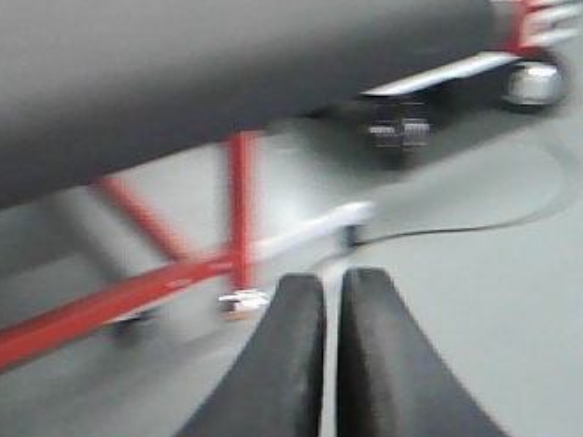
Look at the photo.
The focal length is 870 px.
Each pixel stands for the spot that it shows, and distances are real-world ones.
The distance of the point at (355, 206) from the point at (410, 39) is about 1.061 meters.
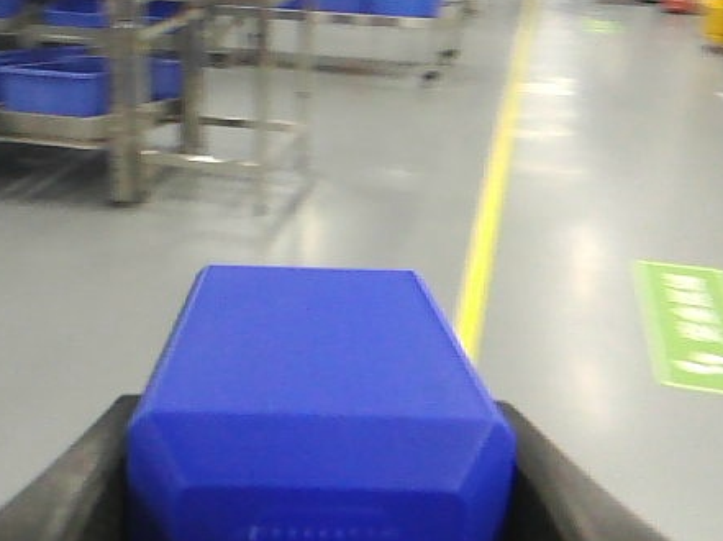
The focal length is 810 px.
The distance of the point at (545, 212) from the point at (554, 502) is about 3.065 meters.
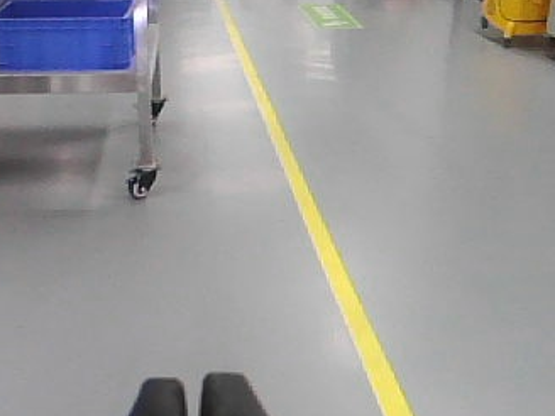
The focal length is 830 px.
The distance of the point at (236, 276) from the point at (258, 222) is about 0.321 meters.
